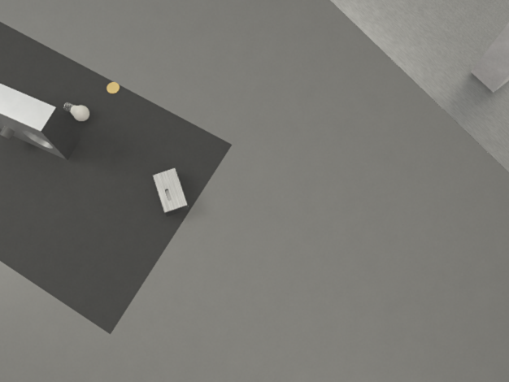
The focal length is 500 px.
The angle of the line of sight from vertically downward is 19 deg.
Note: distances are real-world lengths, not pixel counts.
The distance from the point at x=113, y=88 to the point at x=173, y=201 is 0.24 metres.
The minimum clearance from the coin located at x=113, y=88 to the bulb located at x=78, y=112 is 0.05 metres.
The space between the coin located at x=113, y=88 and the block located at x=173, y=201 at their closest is 0.17 metres.
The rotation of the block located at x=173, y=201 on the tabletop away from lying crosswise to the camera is 70 deg.
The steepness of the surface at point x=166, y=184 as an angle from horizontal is 0 deg.
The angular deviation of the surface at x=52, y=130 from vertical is 0 deg.
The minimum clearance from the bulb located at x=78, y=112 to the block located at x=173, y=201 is 0.16 metres.
